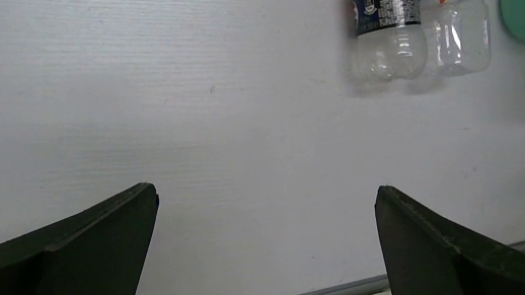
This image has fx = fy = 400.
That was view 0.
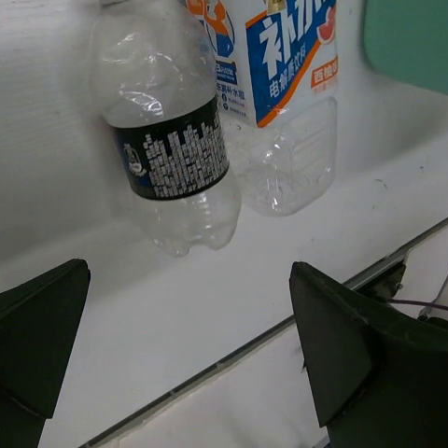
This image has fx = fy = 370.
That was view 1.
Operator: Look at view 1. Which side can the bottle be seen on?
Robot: left
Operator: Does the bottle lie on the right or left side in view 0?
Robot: right
